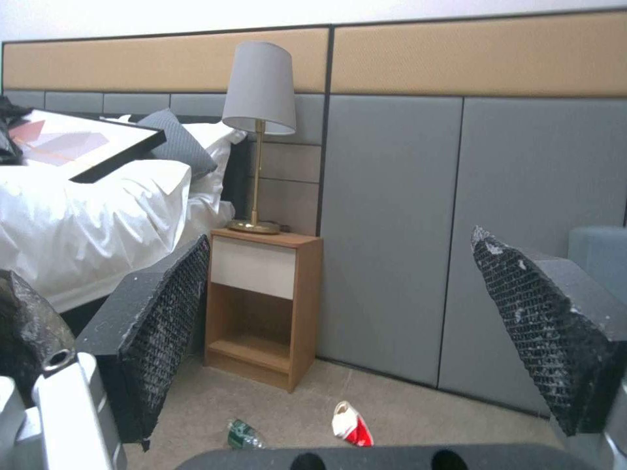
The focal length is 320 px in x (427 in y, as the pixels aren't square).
**Question:** How far into the scene is pixel (173, 240), counting from the camera? Tell me briefly.
**Answer:** That's 0.96 m.

**Question:** Compare the bottle at (243, 433) with the wooden nightstand at (264, 304): which one is closer to the camera? Tell me briefly.
**Answer:** The bottle is closer to the camera.

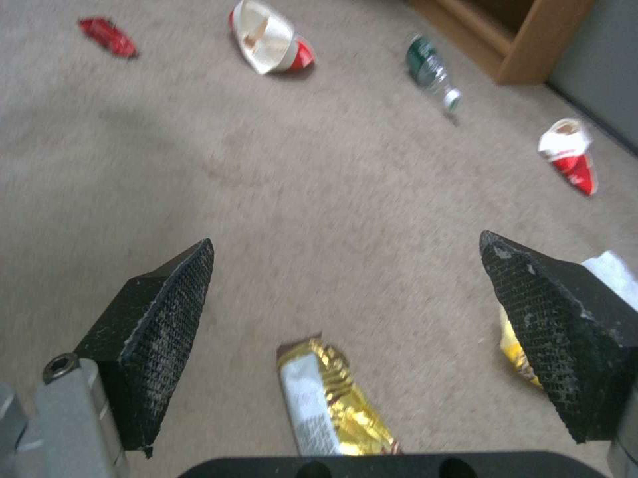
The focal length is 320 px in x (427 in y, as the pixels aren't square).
**Question:** How far into the scene is pixel (603, 72), counting from the camera? Tell me briefly.
**Answer:** That's 0.87 m.

